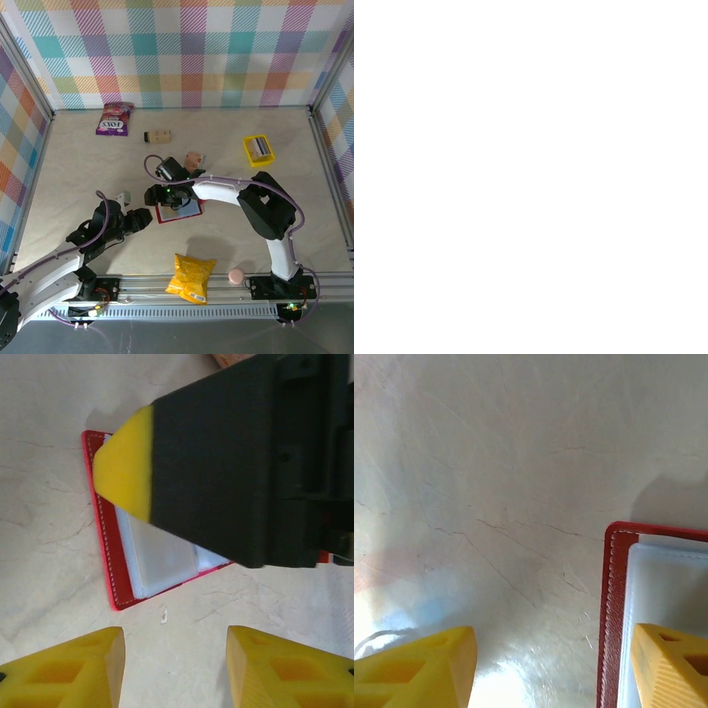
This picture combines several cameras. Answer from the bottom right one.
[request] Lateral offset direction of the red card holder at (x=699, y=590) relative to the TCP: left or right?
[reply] right
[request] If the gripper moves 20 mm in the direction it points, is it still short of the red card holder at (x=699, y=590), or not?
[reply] no
